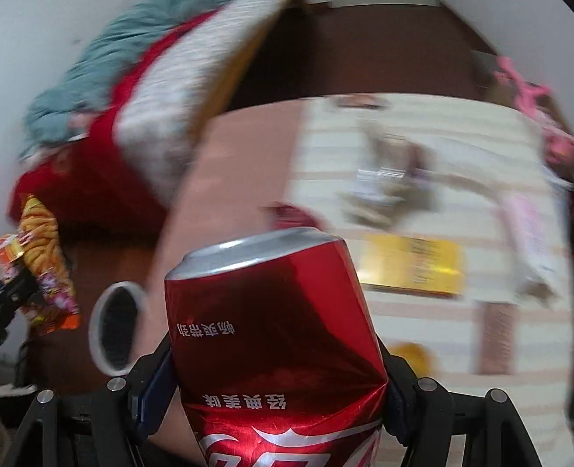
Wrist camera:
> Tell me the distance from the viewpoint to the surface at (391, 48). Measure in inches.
about 46.8 inches
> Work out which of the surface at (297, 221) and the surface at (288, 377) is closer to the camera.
the surface at (288, 377)
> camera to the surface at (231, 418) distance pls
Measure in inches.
about 2.8 inches
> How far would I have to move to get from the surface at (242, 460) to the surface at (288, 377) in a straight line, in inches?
about 1.4 inches
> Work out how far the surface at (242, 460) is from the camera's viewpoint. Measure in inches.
about 2.5 inches
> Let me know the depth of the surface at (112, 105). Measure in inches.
about 25.0 inches
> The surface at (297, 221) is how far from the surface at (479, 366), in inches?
about 9.9 inches
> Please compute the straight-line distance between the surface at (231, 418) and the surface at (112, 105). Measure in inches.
about 35.1 inches
